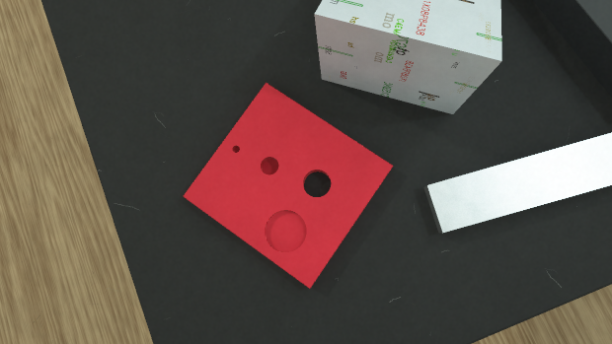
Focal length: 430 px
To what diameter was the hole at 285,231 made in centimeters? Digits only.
3
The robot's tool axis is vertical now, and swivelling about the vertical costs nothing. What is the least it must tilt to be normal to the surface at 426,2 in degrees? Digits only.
33
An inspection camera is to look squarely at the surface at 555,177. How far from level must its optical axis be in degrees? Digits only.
90
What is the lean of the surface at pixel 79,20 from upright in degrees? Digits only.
90
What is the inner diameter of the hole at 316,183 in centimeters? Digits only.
2
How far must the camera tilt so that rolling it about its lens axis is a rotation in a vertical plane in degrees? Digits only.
80
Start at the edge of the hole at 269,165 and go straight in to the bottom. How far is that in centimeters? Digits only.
1
